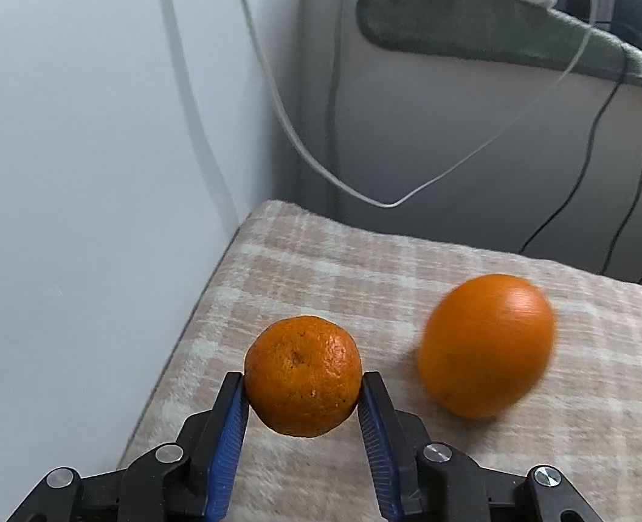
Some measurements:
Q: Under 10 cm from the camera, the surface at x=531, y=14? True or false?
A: False
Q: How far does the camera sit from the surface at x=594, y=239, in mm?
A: 374 mm
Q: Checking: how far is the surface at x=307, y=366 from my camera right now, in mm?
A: 103 mm
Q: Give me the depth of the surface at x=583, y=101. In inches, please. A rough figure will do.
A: 11 in
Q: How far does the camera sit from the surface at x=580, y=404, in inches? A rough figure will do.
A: 7 in
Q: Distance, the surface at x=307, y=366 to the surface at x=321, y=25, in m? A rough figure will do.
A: 0.33 m
